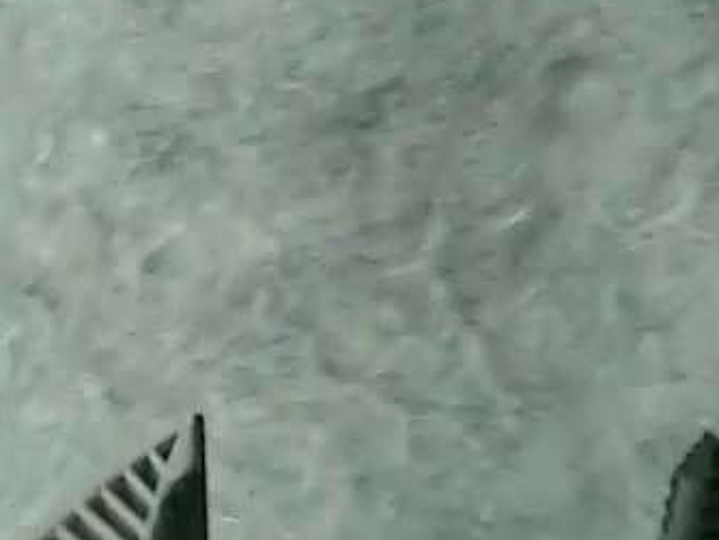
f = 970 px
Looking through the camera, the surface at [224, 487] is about 25.5 cm away.
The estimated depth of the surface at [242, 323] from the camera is 25.8 cm.
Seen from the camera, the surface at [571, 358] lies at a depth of 25.9 cm.
